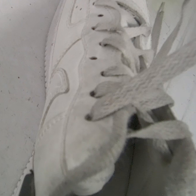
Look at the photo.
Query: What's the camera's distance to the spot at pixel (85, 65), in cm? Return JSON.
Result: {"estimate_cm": 10.4}
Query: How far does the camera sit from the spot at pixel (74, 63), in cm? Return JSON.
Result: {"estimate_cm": 10.9}
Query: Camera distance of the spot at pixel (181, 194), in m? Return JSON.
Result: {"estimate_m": 0.095}
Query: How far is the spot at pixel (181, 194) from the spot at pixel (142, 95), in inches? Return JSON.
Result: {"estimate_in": 1.6}
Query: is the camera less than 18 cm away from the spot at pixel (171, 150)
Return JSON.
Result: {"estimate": true}
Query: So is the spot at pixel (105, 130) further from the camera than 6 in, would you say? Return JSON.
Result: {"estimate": false}
